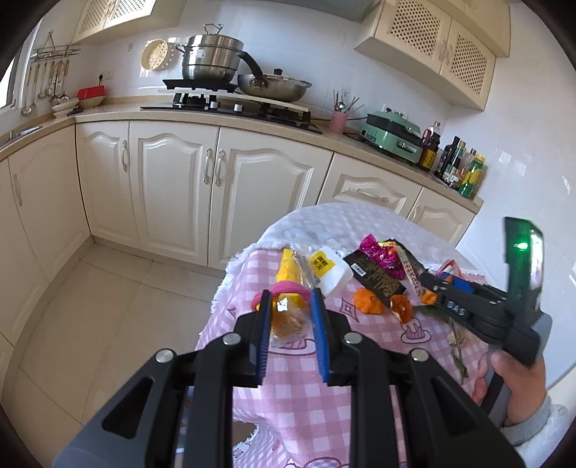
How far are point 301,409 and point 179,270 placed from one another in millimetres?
1102

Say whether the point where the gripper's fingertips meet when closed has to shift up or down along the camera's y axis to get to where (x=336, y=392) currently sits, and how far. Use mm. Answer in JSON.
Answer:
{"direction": "down", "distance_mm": 91}

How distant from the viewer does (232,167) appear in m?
0.752

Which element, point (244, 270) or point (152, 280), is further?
point (152, 280)

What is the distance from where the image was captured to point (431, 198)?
79.8 centimetres

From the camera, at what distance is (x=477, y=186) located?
818mm

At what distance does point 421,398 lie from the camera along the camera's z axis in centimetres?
4.4

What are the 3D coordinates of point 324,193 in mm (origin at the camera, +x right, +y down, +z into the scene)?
(130, -176, 808)

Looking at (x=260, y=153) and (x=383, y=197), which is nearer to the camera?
(x=260, y=153)

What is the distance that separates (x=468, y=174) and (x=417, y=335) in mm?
1002

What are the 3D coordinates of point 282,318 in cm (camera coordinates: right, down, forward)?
(-0.4, 4.2, 11.6)

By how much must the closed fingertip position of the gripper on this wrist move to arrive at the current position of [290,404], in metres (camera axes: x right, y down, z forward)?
(0.001, 0.089, 0.004)

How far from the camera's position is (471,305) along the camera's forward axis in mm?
138

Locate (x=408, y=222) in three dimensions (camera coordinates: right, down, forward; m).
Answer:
(0.294, -0.044, 0.492)

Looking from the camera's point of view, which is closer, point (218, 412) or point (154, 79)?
point (218, 412)

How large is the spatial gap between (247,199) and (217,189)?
0.402 ft

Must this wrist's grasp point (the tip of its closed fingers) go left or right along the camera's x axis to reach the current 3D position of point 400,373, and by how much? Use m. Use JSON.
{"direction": "right", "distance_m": 0.039}

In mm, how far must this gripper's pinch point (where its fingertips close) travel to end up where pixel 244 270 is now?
128

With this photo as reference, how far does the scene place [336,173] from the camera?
0.760 metres

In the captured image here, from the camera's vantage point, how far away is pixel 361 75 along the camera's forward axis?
3.127ft

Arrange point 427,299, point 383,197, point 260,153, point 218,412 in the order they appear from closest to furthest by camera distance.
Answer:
point 218,412 < point 427,299 < point 260,153 < point 383,197

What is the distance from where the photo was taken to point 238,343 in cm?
7.4

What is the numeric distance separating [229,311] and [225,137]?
0.647 metres

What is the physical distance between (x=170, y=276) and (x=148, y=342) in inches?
15.45

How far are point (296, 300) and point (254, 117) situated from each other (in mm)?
778

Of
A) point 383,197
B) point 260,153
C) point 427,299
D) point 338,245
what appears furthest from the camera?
point 383,197

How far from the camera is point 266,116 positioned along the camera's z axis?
811 mm
